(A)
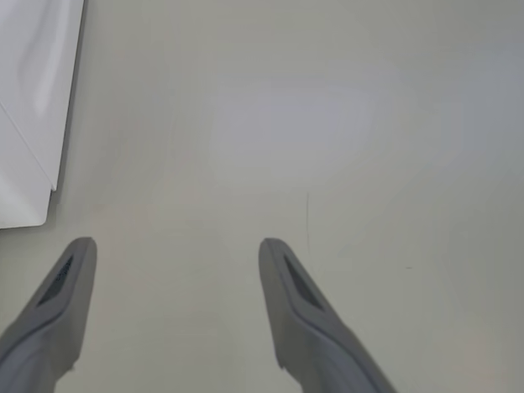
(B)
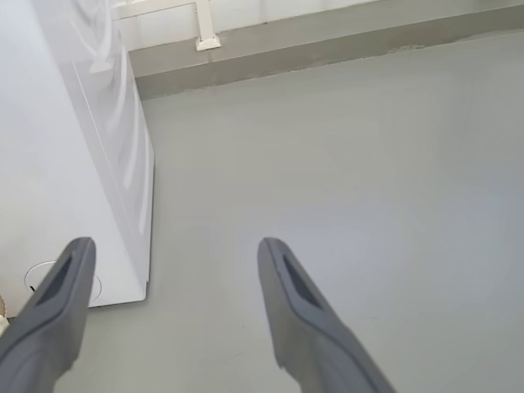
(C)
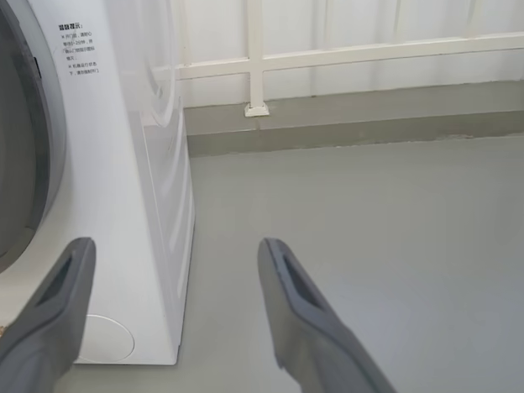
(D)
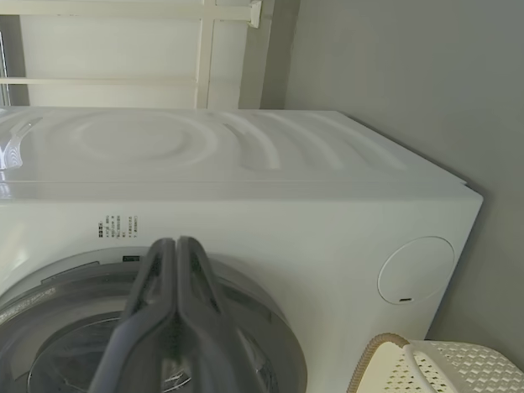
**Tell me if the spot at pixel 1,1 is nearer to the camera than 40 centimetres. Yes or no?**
No.

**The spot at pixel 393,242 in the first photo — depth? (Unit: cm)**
37.6

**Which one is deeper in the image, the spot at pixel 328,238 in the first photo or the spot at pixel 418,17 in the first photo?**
spot at pixel 418,17 in the first photo

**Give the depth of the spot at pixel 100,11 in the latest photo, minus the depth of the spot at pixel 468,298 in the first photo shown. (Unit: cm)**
66.7

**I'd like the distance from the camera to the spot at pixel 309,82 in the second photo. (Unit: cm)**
113.1

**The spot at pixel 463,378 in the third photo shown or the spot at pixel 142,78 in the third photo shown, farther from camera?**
spot at pixel 463,378 in the third photo shown

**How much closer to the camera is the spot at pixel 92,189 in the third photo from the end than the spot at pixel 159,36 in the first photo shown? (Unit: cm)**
7.8

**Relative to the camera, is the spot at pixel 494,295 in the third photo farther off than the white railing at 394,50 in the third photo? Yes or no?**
No.

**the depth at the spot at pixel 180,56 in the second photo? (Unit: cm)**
114.3

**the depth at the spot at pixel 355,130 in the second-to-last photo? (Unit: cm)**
121.3

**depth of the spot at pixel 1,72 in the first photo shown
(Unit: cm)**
27.1

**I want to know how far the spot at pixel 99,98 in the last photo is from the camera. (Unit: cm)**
111.4

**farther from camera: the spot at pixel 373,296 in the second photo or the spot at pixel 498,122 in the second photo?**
spot at pixel 498,122 in the second photo

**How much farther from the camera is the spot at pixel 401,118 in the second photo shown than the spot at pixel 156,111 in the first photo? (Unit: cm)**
50.6

